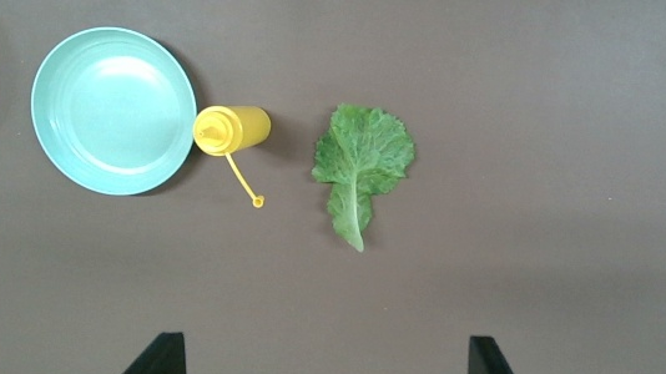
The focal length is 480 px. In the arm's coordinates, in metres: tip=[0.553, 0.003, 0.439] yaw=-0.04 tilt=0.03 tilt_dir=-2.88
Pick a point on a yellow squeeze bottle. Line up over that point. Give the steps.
Yellow squeeze bottle: pixel (235, 130)
Where the gripper would land: (360, 177)
Offset right in the image ≈ -0.114 m
Offset up in the image ≈ 0.064 m
Image right, in the arm's axes = (cos(yaw), sin(yaw)) = (cos(-0.04), sin(-0.04)) = (0.999, -0.040)
Image up, in the arm's axes = (-sin(yaw), cos(yaw)) = (0.040, 0.999)
Move = offset right × image right + offset up × image up = -0.114 × (0.999, -0.040) + 0.064 × (0.040, 0.999) = (-0.111, 0.068) m
New position = tip + move = (0.553, 0.003) + (-0.111, 0.068) = (0.442, 0.071) m
Distance to move = √((-0.111)² + 0.068²) = 0.130 m
Lined up before the move (within 0.02 m)? 0.130 ≥ 0.02, so no
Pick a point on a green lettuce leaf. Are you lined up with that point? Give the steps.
Green lettuce leaf: pixel (361, 155)
Where the gripper would land: (360, 177)
Offset right in the image ≈ 0.001 m
Offset up in the image ≈ 0.027 m
Image right, in the arm's axes = (cos(yaw), sin(yaw)) = (cos(-0.04), sin(-0.04)) = (0.999, -0.040)
Image up, in the arm's axes = (-sin(yaw), cos(yaw)) = (0.040, 0.999)
Move = offset right × image right + offset up × image up = 0.001 × (0.999, -0.040) + 0.027 × (0.040, 0.999) = (0.002, 0.027) m
New position = tip + move = (0.553, 0.003) + (0.002, 0.027) = (0.555, 0.030) m
Distance to move = √(0.002² + 0.027²) = 0.027 m
Lined up (within 0.02 m)? 0.027 ≥ 0.02, so no
